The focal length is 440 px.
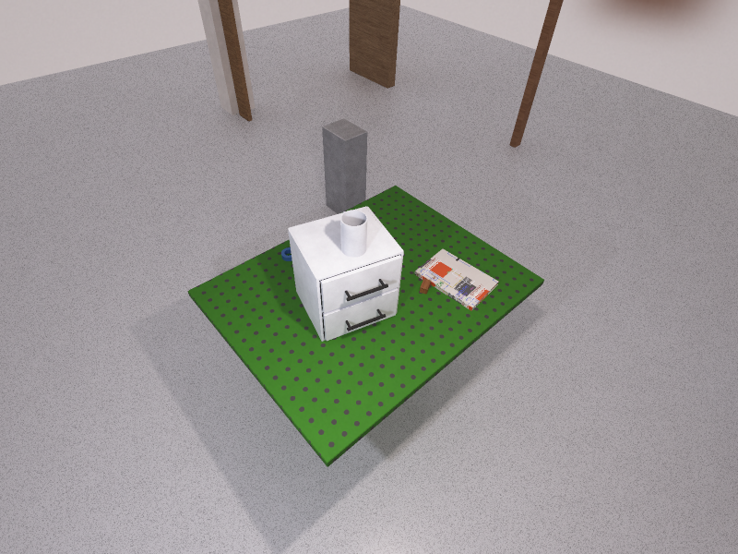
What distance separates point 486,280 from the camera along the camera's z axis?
155.2cm

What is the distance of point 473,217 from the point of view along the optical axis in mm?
2892

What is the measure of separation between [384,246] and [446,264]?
0.410 m

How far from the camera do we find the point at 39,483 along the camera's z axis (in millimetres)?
1675

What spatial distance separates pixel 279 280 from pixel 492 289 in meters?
0.749

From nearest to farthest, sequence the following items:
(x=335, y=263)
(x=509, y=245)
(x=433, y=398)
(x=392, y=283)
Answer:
(x=335, y=263), (x=392, y=283), (x=433, y=398), (x=509, y=245)

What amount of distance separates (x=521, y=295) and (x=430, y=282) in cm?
32.1

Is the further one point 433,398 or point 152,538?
point 433,398

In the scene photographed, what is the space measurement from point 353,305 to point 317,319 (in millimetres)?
120

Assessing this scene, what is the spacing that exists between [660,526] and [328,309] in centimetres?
150.1

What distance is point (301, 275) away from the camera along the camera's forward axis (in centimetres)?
134.7

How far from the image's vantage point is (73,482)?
1.681 metres

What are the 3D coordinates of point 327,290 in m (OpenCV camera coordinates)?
(-0.115, 0.037, 1.201)

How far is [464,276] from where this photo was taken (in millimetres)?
1562

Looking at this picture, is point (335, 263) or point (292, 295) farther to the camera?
point (292, 295)

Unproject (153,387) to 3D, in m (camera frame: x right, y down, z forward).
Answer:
(-0.965, 0.494, 1.969)

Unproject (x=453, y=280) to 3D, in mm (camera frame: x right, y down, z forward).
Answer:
(297, 11, 1548)

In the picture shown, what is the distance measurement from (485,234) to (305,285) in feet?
5.701

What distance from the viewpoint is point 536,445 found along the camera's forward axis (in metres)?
1.830

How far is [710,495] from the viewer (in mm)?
1709

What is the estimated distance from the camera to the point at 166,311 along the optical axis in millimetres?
2273

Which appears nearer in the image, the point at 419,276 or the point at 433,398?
the point at 419,276

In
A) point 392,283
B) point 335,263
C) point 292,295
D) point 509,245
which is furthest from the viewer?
point 509,245
